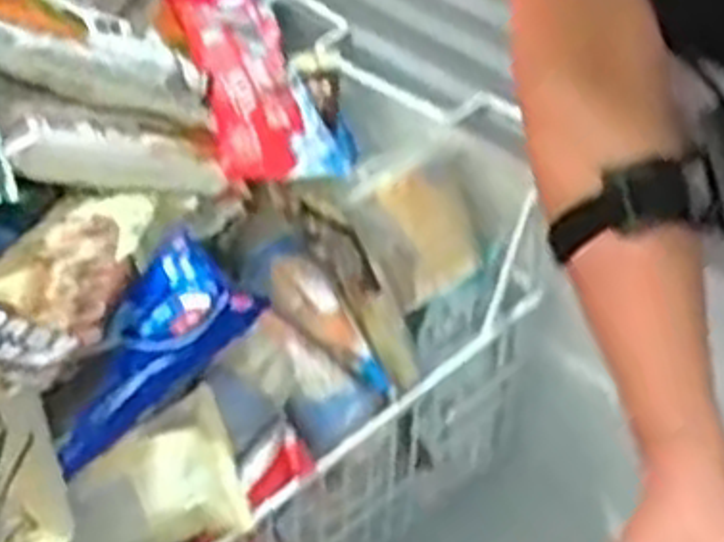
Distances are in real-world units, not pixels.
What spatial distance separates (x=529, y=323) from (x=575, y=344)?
4.8 centimetres

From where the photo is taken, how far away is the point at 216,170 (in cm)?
73.9

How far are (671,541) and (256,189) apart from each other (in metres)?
0.32

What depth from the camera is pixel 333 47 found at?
0.81 metres

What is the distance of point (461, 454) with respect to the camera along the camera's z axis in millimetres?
856

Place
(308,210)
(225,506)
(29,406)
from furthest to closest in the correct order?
(308,210), (225,506), (29,406)

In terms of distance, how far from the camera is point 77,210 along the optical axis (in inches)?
27.66

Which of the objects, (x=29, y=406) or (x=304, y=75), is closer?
(x=29, y=406)

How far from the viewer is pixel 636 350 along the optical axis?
0.62m

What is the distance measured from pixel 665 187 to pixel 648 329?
0.07m

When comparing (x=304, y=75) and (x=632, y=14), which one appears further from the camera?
(x=304, y=75)

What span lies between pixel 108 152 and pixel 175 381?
0.14 metres

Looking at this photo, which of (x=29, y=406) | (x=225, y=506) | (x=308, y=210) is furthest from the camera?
(x=308, y=210)

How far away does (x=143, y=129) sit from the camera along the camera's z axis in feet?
2.42

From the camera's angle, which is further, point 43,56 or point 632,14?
point 43,56

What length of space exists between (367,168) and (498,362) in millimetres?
153

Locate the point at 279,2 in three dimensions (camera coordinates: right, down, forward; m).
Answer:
(-0.054, -0.176, 0.843)

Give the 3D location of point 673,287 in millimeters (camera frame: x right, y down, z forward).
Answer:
(146, 8, 616)

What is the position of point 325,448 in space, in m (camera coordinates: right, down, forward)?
(-0.020, 0.098, 0.712)

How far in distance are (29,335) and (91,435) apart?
2.66 inches

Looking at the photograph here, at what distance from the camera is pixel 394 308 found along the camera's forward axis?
0.76 metres

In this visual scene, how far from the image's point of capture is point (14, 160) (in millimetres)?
687

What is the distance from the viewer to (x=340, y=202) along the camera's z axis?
0.76m
